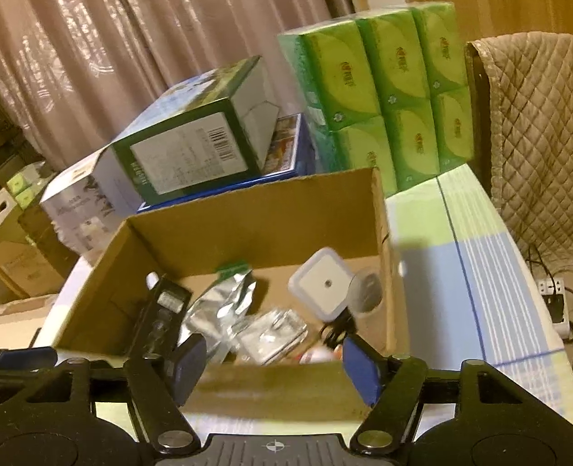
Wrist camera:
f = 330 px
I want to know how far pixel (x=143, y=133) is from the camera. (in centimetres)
43.2
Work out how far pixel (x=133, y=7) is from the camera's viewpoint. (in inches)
42.6
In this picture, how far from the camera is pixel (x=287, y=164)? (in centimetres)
47.6
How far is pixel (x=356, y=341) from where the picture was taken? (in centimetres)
12.0
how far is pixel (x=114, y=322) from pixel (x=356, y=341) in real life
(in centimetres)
35.7
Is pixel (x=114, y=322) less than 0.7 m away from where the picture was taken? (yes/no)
yes
